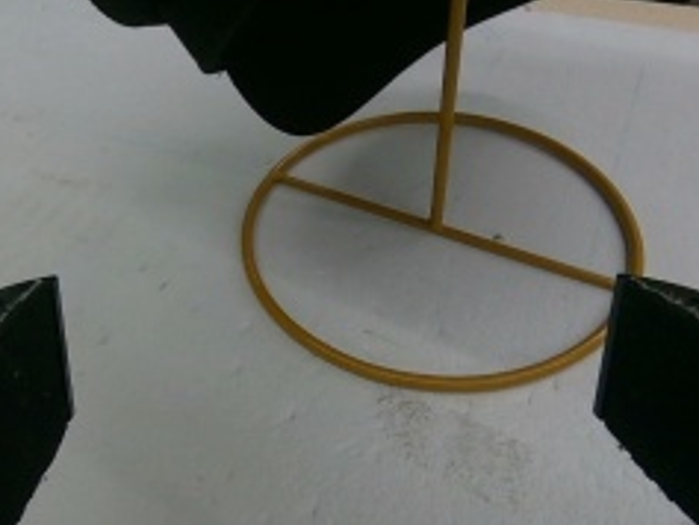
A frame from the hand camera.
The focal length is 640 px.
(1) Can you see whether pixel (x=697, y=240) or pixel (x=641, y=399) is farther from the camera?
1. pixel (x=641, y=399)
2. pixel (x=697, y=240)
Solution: 2
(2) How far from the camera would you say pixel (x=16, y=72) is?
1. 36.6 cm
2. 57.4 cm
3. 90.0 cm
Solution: 1
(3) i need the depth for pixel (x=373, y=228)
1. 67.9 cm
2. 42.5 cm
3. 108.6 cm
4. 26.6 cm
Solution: 4
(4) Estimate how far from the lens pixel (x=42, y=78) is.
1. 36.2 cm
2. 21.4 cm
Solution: 1
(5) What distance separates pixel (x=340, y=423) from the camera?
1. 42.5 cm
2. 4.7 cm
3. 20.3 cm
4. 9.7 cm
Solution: 3
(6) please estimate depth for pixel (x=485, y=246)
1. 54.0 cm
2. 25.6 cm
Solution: 2
